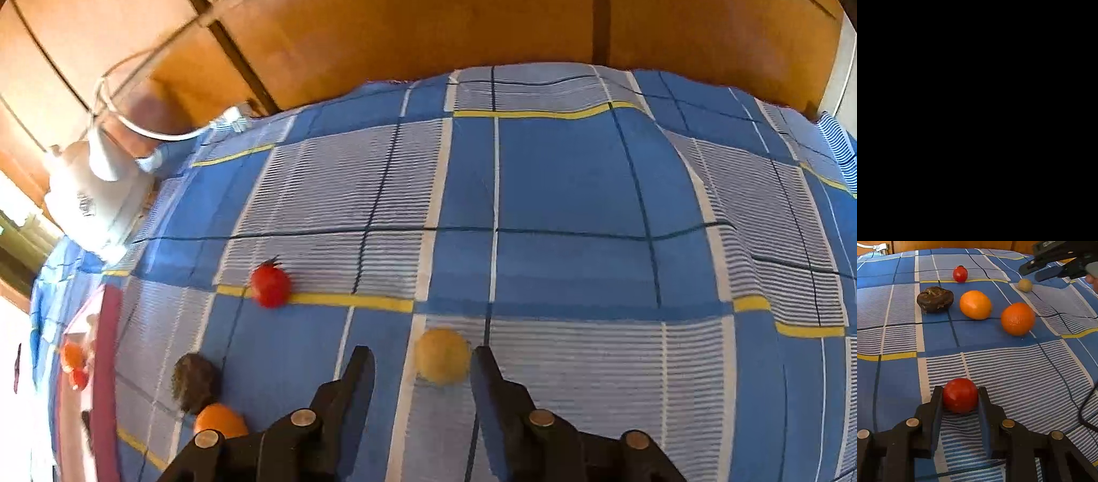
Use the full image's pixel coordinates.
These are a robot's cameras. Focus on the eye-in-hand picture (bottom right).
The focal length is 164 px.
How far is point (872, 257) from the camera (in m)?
0.348
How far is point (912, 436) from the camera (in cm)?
6.8
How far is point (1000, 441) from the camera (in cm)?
6.7
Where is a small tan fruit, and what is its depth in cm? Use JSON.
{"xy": [1025, 285], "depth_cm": 26.1}
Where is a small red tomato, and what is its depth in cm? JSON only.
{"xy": [960, 274], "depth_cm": 25.3}
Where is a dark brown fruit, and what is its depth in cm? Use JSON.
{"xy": [935, 299], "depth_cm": 18.7}
